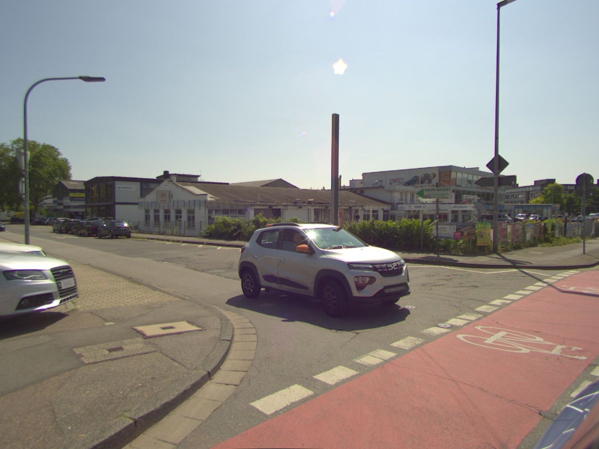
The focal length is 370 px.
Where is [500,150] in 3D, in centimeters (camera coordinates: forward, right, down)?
(1446, 756, -268)

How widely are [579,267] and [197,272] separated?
1146cm

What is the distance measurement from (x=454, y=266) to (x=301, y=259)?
259 inches

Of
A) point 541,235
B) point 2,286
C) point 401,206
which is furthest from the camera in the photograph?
point 401,206

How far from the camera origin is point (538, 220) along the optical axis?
1933 centimetres

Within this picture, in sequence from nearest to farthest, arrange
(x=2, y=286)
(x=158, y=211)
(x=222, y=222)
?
(x=2, y=286) < (x=222, y=222) < (x=158, y=211)

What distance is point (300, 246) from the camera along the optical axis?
6366mm

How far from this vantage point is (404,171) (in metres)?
75.8

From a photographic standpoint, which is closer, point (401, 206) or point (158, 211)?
point (158, 211)

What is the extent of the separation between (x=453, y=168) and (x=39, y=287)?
73.1m

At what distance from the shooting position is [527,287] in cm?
815

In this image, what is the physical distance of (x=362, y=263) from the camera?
5.72 m

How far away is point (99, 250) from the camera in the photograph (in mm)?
17975

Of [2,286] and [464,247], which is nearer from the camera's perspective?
[2,286]

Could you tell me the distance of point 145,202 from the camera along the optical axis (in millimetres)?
46133

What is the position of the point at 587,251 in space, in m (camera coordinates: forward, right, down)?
(16.04, 11.85, 1.05)

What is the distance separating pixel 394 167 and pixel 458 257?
67672 millimetres

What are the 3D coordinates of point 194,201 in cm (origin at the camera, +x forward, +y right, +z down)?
(3698, -1063, -220)

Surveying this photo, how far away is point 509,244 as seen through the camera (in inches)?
635

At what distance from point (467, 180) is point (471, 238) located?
6637 cm

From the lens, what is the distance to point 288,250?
680 centimetres

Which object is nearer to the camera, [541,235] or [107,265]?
[107,265]

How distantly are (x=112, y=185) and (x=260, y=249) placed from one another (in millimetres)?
55476
